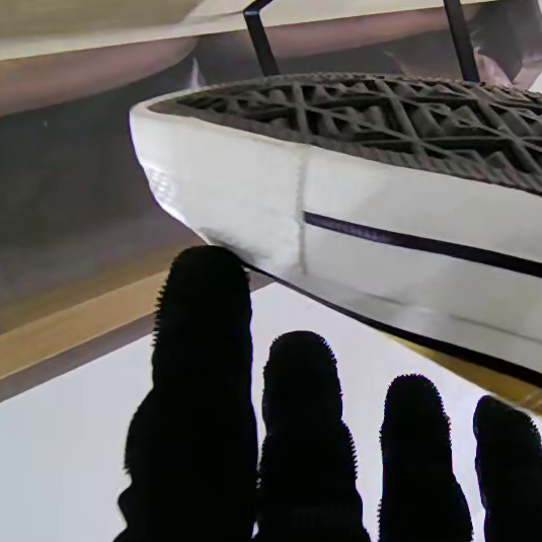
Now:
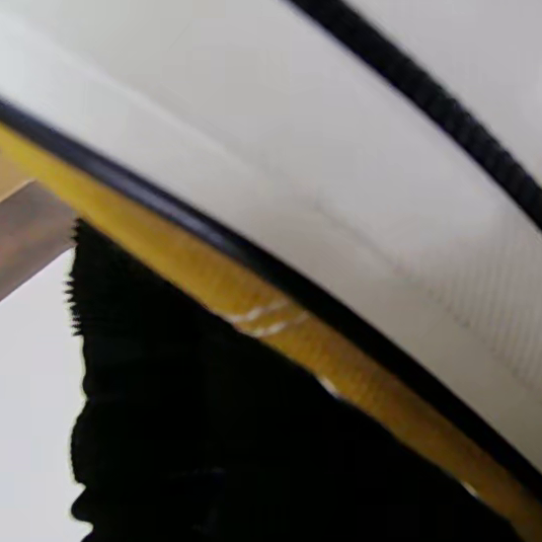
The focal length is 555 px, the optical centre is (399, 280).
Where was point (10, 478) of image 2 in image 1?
[85, 506]
